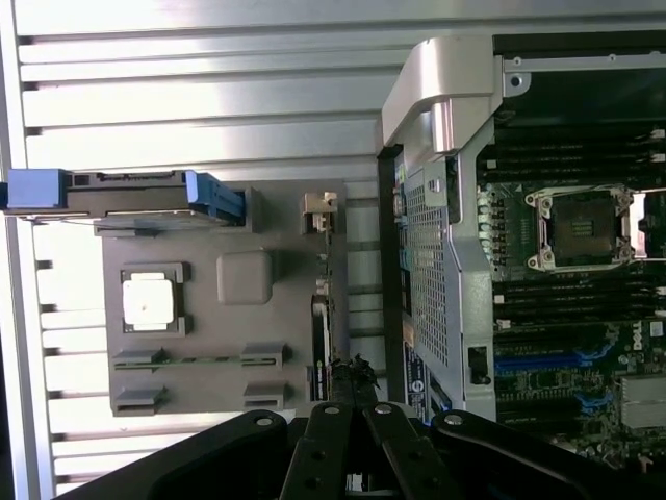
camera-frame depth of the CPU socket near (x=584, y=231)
The CPU socket near (x=584, y=231) sits about 36.0 centimetres away.

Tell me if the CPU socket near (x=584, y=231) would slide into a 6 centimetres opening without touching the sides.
no

